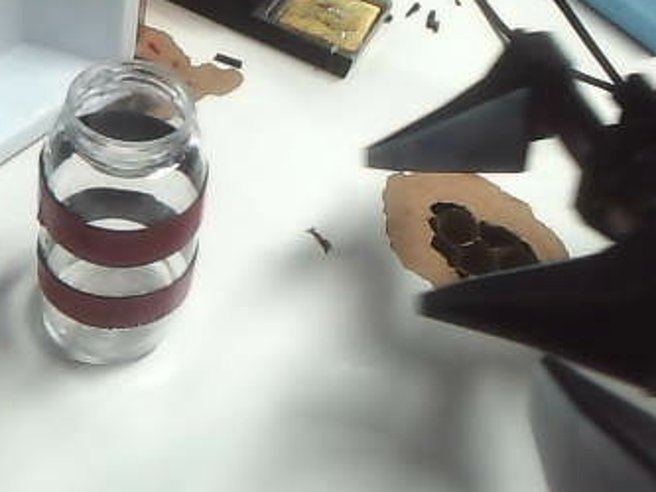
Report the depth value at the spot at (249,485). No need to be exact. 36 centimetres.
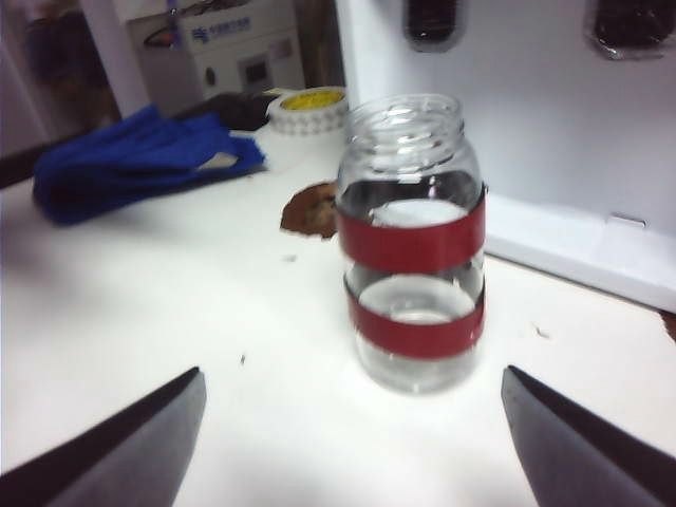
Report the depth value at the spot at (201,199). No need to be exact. 44 centimetres.
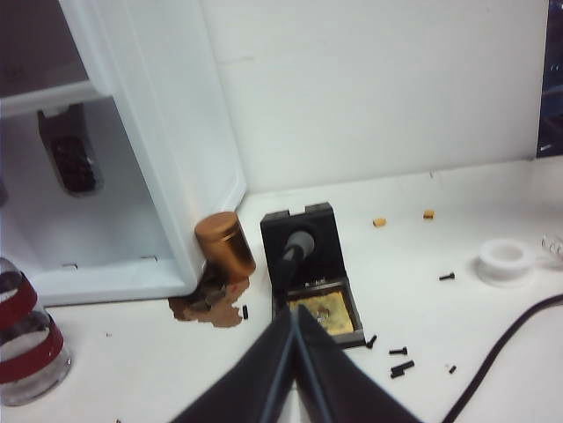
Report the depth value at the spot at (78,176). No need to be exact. 35 centimetres.
